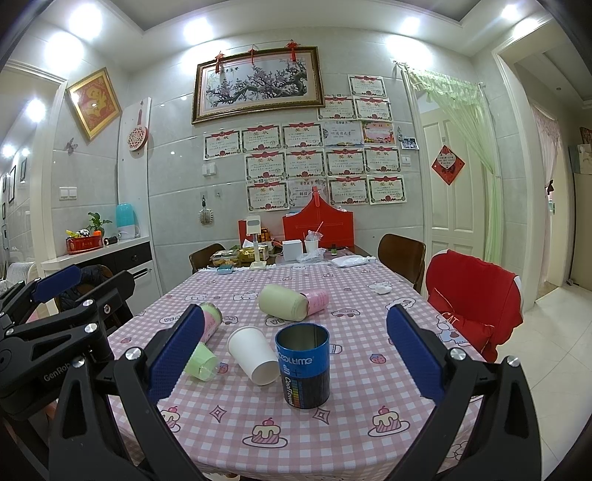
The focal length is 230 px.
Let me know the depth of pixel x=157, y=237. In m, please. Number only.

1.6

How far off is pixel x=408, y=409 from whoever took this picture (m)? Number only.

0.2

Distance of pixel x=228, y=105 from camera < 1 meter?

No.

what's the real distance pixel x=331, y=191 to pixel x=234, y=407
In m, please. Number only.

1.4

